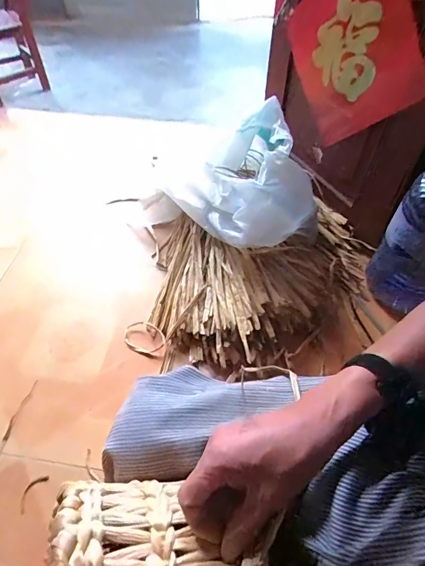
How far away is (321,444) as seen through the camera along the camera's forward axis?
0.987 feet

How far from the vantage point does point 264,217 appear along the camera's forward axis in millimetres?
962

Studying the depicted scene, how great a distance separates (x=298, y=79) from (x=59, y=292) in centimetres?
98.3

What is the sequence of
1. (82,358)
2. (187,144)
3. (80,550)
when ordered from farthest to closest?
(187,144) > (82,358) > (80,550)

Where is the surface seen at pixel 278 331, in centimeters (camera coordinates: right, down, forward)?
(17.0, 12.4, 93.3)

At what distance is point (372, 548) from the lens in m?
0.327

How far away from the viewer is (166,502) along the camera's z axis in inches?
13.61

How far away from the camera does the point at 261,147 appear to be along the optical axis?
115.2 cm

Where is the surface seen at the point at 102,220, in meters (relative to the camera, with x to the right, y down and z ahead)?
(-0.390, -0.223, 1.277)

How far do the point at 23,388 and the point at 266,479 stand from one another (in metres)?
0.820

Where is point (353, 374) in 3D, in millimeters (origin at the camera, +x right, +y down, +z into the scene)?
(131, 85, 337)

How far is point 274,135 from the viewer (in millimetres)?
945

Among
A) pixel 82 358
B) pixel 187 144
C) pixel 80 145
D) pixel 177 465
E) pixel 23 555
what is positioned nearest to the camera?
pixel 177 465

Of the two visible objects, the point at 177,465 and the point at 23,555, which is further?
the point at 23,555

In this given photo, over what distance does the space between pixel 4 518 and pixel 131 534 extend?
0.664 meters

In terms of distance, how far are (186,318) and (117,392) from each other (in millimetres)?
257

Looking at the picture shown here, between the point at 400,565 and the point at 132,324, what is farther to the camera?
the point at 132,324

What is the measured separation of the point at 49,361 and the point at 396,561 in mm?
890

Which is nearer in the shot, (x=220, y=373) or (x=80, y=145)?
(x=220, y=373)

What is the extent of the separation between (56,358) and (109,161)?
96.5cm

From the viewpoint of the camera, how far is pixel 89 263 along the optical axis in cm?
117.4

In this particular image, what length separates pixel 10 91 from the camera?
75.89 inches

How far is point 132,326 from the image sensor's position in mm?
1019
